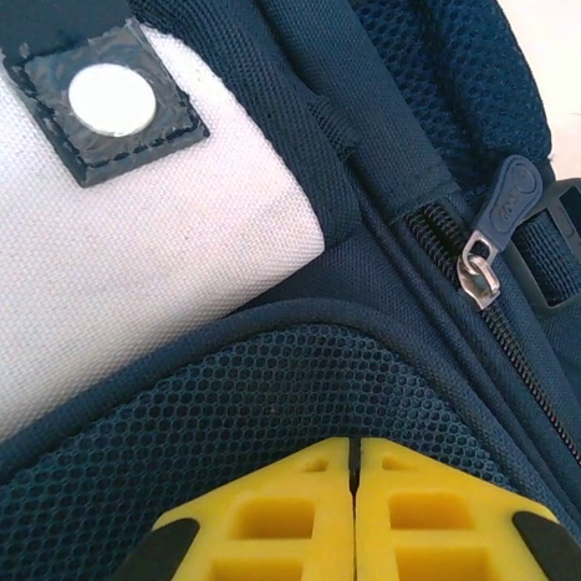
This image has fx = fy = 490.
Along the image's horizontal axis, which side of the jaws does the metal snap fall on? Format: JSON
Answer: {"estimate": "left"}
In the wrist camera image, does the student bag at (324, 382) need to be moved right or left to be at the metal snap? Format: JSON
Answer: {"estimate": "left"}
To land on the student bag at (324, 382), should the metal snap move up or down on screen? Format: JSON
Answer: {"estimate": "down"}
